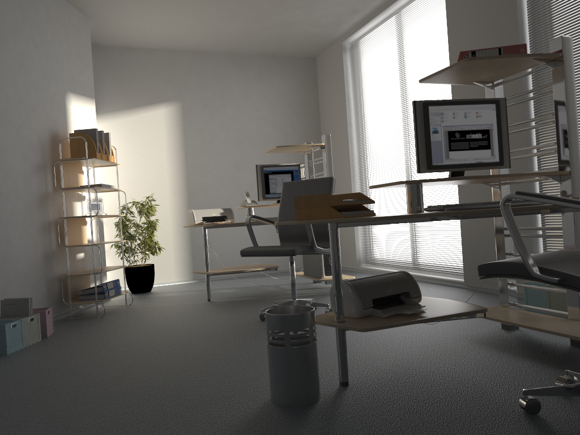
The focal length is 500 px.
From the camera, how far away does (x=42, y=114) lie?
436cm

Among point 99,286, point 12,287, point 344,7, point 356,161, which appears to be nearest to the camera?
point 12,287

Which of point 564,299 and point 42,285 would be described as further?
point 42,285

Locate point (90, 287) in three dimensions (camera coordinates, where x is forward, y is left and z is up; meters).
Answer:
(4.83, 1.92, -0.67)

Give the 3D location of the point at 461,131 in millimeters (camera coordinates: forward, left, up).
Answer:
(2616, -895, 447)

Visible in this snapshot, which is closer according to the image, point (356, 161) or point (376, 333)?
point (376, 333)

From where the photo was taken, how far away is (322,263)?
4802mm

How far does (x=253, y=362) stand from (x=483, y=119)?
176cm

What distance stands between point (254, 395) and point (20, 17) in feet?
12.3

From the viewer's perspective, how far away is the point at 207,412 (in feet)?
6.54

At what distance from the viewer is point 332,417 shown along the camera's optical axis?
1861mm

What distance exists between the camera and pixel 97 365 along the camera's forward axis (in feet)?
9.16

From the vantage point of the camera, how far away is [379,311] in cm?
222

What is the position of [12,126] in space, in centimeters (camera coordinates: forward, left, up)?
(394, 217, 71)

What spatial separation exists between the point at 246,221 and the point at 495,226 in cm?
177

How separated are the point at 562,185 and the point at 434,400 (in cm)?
134

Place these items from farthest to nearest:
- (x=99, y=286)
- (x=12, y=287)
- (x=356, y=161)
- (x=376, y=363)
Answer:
(x=356, y=161) > (x=99, y=286) > (x=12, y=287) > (x=376, y=363)

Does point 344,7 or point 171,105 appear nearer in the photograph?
point 344,7

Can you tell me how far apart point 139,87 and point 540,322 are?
5.34m

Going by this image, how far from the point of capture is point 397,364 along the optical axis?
8.03ft

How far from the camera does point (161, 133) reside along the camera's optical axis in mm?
6360

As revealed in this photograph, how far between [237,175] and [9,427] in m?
4.95

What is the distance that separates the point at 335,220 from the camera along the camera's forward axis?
6.73 ft
